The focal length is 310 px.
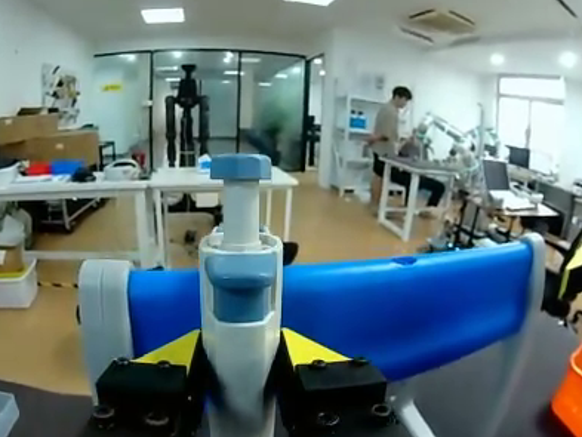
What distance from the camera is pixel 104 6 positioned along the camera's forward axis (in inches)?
111.10

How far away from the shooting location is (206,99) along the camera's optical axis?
277.4 centimetres

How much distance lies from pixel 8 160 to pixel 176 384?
2.229 meters

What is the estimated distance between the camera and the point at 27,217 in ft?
6.700

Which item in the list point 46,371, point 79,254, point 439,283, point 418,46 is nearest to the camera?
point 439,283

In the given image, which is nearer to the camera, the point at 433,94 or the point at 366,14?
the point at 366,14

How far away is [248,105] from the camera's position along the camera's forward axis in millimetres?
5451

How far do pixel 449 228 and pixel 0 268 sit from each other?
11.707 feet

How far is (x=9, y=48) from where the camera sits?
183.6 centimetres

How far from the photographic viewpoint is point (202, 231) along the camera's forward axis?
2.901 meters

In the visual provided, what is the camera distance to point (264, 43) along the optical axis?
509.3cm

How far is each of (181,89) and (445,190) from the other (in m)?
3.318

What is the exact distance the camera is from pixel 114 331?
106mm

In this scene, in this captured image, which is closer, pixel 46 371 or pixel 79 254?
pixel 46 371

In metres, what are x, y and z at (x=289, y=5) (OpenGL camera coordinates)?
(0.093, 2.738, -3.392)

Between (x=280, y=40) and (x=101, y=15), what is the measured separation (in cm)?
317.9

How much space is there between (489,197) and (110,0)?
14.171 ft

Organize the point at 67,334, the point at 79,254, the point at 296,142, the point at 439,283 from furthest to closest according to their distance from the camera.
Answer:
the point at 296,142 → the point at 79,254 → the point at 67,334 → the point at 439,283

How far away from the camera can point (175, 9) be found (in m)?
3.367

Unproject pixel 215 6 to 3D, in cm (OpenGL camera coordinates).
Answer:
(-89.5, 285.3, -343.8)

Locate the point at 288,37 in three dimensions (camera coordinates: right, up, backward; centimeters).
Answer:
(5.8, 325.8, -503.8)

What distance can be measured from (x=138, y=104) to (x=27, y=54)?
2.738 m
